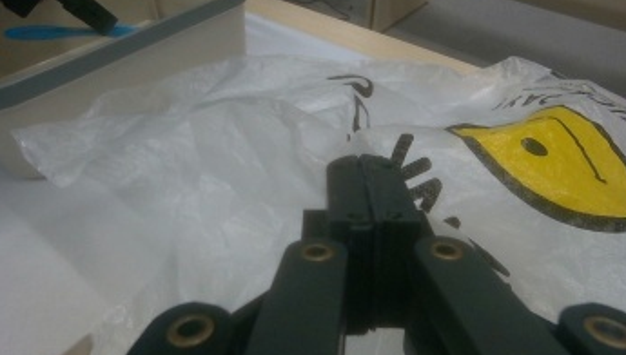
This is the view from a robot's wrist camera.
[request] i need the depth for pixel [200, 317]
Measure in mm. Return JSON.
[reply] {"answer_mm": 62}
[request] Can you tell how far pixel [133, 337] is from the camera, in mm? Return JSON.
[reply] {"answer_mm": 236}
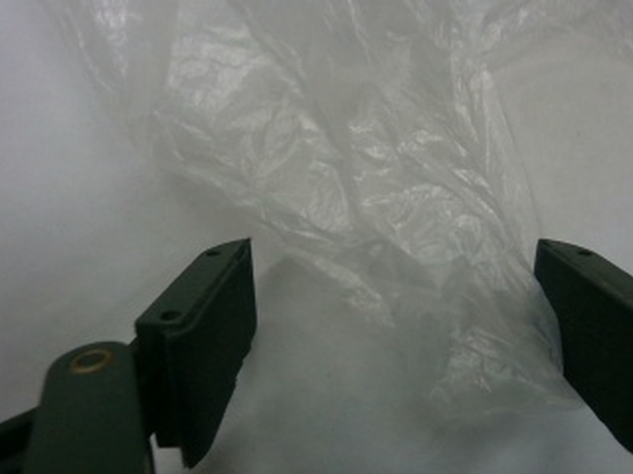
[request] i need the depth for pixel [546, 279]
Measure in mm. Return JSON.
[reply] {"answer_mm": 88}
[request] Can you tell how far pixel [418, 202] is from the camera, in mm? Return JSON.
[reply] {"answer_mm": 100}
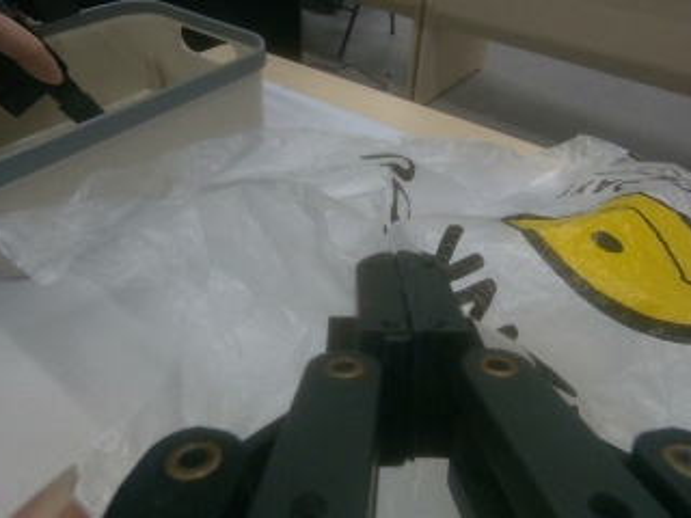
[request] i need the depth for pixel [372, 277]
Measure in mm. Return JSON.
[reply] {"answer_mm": 115}
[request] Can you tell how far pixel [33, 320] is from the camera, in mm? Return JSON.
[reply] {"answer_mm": 293}
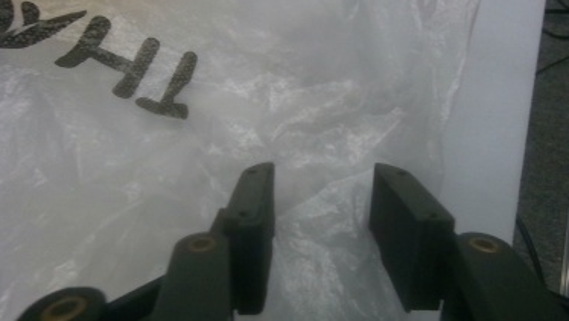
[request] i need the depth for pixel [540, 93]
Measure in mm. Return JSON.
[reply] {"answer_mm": 923}
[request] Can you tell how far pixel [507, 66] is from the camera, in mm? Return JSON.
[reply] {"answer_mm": 135}
